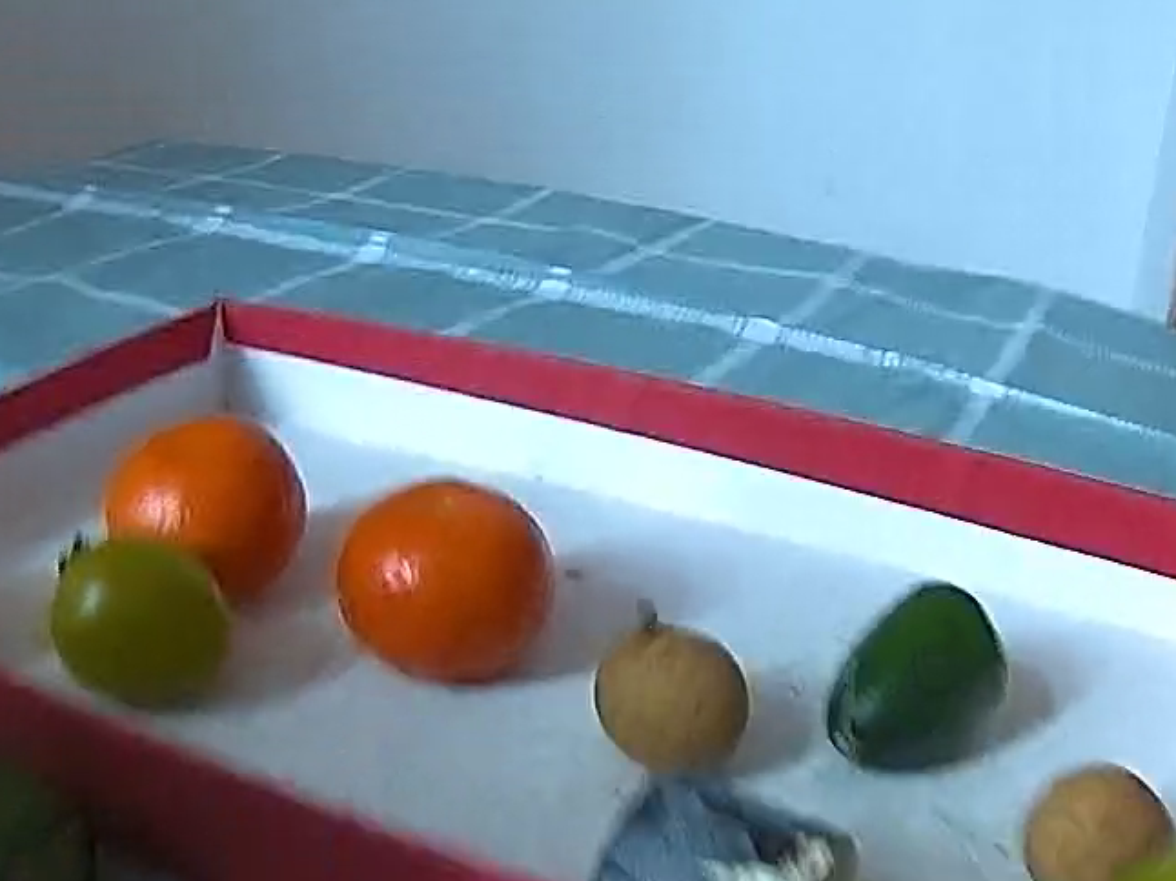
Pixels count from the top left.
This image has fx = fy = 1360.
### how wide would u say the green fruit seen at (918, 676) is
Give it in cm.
Approx. 3.0 cm

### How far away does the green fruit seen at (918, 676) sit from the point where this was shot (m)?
Approx. 0.252 m

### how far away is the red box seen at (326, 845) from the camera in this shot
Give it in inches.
Approx. 7.4 in

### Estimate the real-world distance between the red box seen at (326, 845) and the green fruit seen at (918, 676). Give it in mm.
Approx. 119 mm

